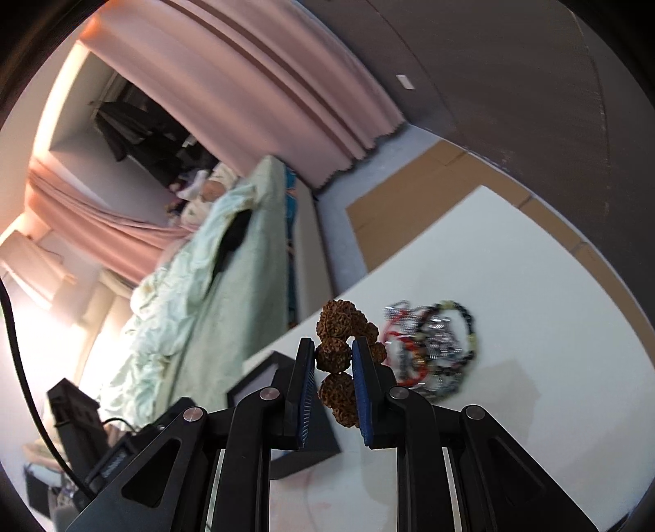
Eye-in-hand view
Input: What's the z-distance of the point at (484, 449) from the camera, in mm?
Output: 48
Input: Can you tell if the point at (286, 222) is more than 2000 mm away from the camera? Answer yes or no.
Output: No.
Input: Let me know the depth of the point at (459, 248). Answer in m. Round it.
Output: 0.23
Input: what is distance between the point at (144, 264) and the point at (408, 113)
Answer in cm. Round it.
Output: 238
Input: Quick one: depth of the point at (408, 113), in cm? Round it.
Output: 124
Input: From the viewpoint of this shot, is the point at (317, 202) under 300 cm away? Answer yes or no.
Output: Yes.
